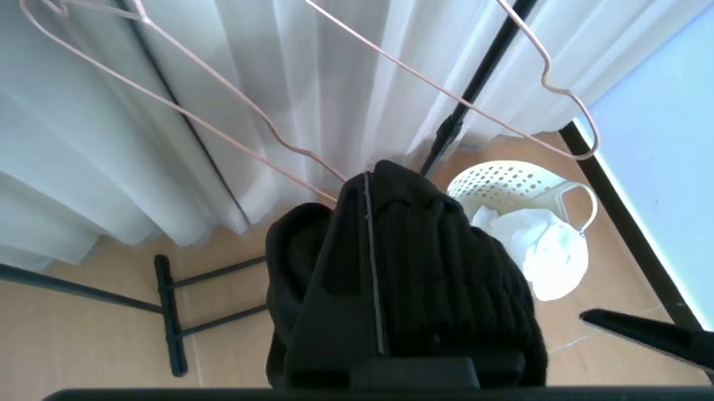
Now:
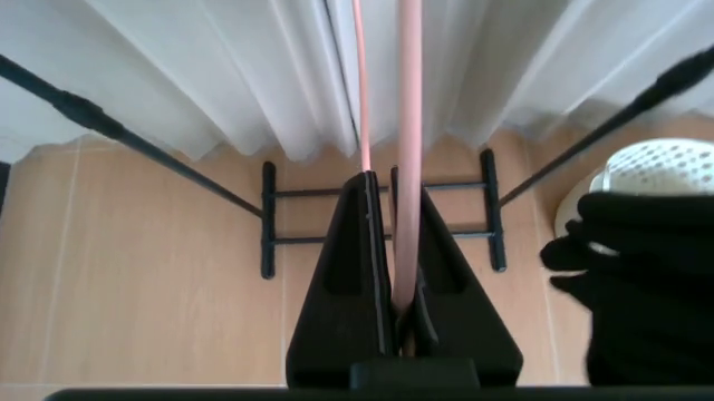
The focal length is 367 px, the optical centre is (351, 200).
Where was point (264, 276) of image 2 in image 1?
[176, 374]
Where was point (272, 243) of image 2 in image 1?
[179, 336]
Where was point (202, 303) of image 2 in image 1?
out of view
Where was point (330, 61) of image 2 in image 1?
[199, 155]
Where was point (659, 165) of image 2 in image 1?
[488, 182]
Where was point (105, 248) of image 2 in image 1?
out of view
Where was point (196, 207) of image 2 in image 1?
[84, 321]
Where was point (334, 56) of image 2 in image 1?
[201, 149]
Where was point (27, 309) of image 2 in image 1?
out of view
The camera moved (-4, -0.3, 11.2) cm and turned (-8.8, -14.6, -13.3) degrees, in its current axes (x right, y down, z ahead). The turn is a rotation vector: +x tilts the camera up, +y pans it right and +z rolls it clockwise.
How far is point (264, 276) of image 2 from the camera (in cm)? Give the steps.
Match in image 1: (176, 374)
Lens distortion: small
Without the rotation = (176, 374) rotated by (8.8, 14.6, 13.3) degrees = (262, 269)
Shift in y = 269 − 276 = -7 px, too small to triangulate
Depth by eye ≈ 120.2 cm
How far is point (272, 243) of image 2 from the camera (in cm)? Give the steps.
Match in image 1: (179, 336)
Lens distortion: small
Without the rotation = (179, 336) rotated by (8.8, 14.6, 13.3) degrees = (269, 239)
Shift in y = 239 − 243 = -4 px, too small to triangulate
Depth by eye ≈ 123.1 cm
